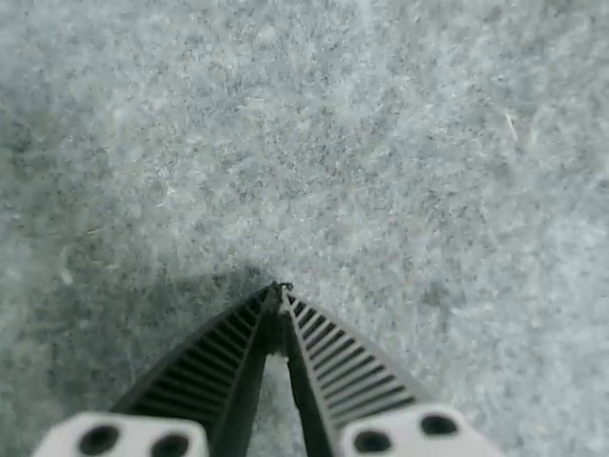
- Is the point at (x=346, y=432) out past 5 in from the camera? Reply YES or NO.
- NO
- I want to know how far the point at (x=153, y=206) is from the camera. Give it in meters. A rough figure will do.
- Around 0.14 m
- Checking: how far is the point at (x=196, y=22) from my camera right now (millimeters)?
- Around 143 mm
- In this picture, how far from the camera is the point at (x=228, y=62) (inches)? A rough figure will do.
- Around 6 in
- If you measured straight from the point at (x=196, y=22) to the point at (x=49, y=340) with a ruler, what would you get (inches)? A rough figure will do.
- Around 5 in
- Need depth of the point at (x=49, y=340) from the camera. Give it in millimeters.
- Around 139 mm
